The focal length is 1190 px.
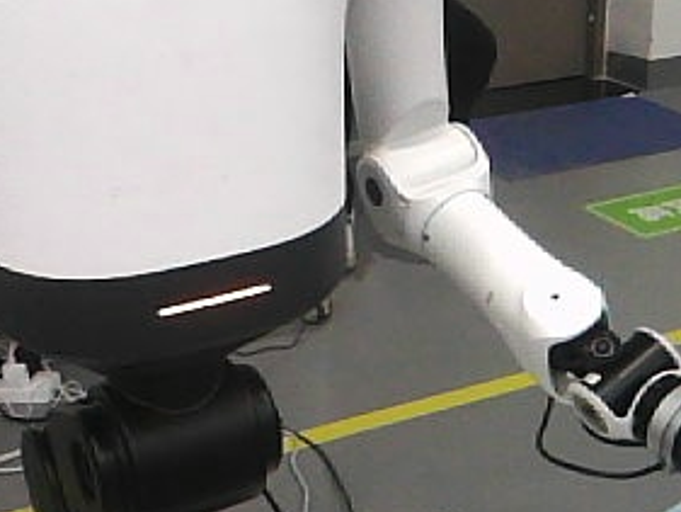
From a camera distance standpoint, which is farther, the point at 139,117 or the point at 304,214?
the point at 304,214

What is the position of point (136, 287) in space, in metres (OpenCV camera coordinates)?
(-0.125, 0.020, 0.744)

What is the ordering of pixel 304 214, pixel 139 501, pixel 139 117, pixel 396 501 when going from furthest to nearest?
pixel 396 501
pixel 139 501
pixel 304 214
pixel 139 117

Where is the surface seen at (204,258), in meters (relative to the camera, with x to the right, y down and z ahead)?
(-0.085, 0.002, 0.759)

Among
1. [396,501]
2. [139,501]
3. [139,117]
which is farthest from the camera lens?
[396,501]

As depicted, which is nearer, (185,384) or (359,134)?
(185,384)

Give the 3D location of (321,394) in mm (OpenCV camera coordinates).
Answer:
(-39, 278, 2388)

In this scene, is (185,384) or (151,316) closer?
(151,316)

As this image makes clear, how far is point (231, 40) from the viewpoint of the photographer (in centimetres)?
72.4

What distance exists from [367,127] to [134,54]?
11.79 inches

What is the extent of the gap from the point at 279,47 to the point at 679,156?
3303 mm

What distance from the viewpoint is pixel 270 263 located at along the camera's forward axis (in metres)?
0.784

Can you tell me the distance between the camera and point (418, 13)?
926 mm

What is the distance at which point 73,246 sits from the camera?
0.727 m

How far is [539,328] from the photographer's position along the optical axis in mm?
845

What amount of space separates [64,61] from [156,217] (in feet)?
0.346

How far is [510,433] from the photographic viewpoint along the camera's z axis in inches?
87.28

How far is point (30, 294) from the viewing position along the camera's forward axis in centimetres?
74.0

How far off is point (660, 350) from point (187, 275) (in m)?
0.323

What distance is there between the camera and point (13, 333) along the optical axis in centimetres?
76.0

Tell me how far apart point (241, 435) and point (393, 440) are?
1.337 metres

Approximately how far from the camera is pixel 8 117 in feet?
2.304

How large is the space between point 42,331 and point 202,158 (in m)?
0.145
